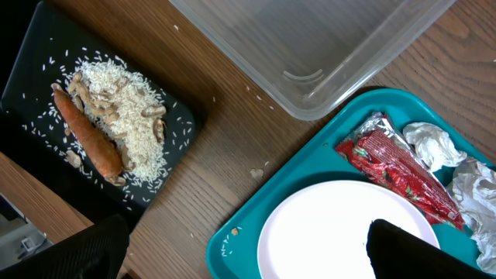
(1) Guess the length of the carrot. Give it in inches. A rough figure will do. Reply in plain English.
Solution: Around 6 in, longest side.
(2) What's the camera depth reading for the carrot in inches? A rough figure will do. Reply in plain English.
Solution: Its depth is about 11 in.
(3) Please report the distance between the lens and the black tray. Give it in inches. A rough figure will do. Reply in plain English.
Solution: 13 in from the camera.
